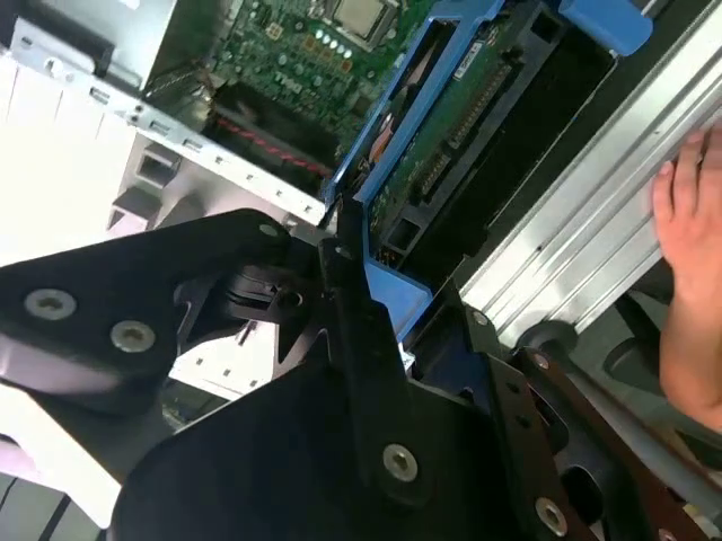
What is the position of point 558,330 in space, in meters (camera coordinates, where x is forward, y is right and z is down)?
(0.591, 0.265, 0.085)

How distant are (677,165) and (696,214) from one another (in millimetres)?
58

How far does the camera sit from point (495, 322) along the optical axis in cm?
58.9

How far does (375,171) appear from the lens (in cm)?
16.3

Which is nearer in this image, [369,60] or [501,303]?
[369,60]

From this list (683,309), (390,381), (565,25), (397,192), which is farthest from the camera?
(683,309)

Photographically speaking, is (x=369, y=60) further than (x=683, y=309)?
No

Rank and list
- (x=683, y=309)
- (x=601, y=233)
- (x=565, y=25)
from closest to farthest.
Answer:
1. (x=565, y=25)
2. (x=601, y=233)
3. (x=683, y=309)

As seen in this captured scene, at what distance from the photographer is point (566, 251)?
0.540 meters

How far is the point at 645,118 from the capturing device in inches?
18.13

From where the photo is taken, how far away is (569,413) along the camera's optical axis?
0.354 ft

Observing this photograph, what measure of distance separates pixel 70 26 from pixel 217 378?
473 mm

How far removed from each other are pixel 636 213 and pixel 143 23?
0.524 meters

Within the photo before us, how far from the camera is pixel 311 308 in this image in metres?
0.114

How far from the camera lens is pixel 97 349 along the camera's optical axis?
65mm

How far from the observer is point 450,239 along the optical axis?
0.430 ft

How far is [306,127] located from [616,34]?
0.938 ft

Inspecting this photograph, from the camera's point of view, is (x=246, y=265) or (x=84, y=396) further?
(x=246, y=265)

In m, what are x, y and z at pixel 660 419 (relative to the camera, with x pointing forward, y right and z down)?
(1.870, 1.275, 0.648)

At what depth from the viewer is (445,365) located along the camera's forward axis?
122mm

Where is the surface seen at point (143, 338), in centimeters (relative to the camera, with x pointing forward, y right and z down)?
(7.0, -3.4, 1.1)

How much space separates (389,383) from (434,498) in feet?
0.065

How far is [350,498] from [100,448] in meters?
0.037
